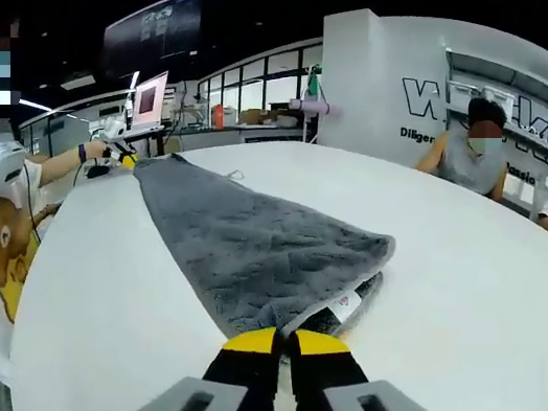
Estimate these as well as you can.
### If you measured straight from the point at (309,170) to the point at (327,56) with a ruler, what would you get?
2.952 metres

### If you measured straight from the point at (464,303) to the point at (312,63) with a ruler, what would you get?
4.544 metres

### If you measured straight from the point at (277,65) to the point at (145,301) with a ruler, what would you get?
5.208 metres

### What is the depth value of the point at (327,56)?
2.616 metres

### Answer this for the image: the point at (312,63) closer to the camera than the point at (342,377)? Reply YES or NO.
NO

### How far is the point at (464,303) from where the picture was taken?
0.155 metres

